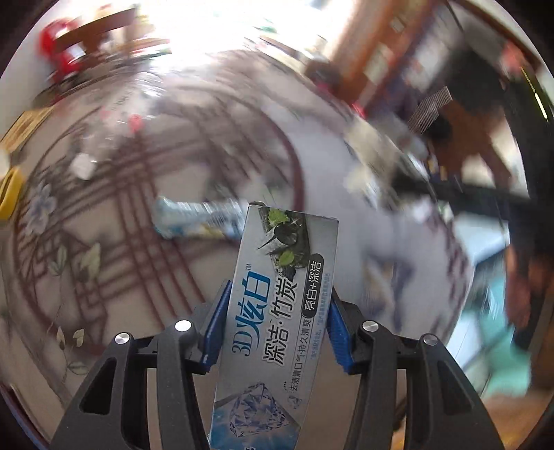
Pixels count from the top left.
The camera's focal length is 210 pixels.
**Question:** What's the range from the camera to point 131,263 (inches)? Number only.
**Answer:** 6.2

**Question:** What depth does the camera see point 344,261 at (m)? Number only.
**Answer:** 0.217

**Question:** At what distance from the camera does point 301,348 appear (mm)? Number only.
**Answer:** 86

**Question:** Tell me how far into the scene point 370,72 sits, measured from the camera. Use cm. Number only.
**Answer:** 168.0

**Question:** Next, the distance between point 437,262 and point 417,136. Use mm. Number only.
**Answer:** 3241

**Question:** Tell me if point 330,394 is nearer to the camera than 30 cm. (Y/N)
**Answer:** Y.

